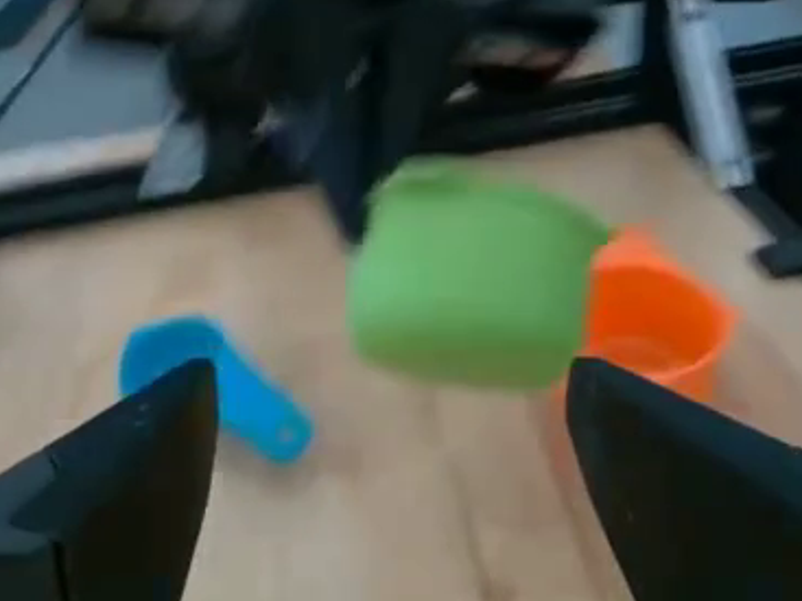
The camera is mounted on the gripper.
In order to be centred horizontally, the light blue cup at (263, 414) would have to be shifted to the right.
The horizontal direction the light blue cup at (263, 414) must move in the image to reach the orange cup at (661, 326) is right.
